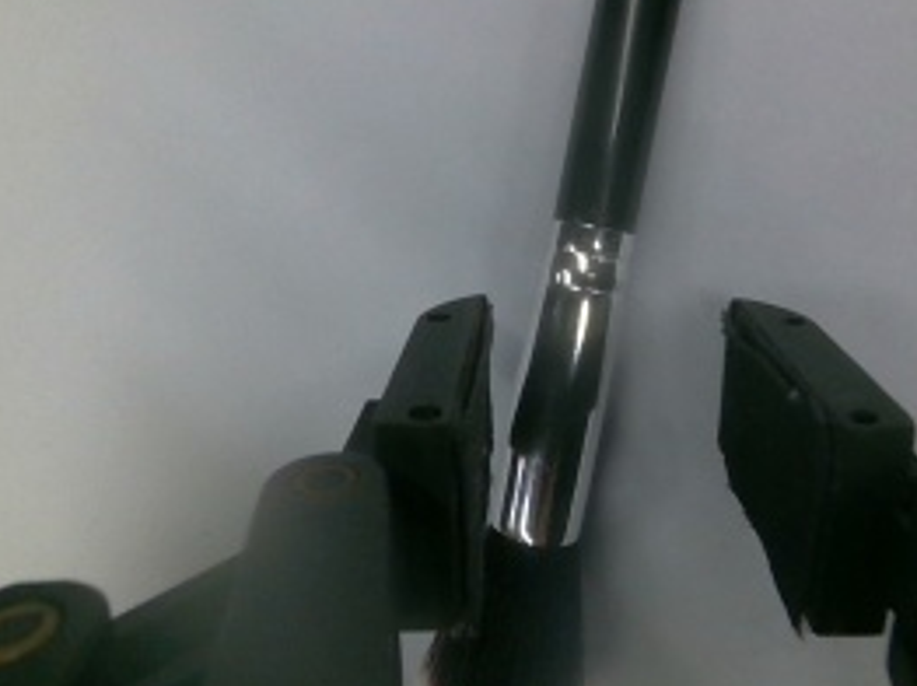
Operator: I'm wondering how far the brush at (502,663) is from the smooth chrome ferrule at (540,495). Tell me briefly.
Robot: 0.8 in
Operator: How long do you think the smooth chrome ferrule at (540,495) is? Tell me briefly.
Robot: About 1.5 in, I think.
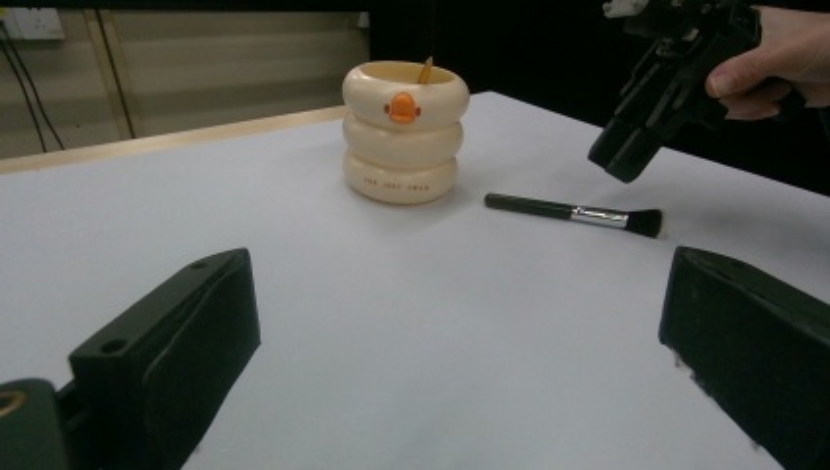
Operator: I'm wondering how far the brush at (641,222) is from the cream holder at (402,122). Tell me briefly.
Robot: 8.3 in
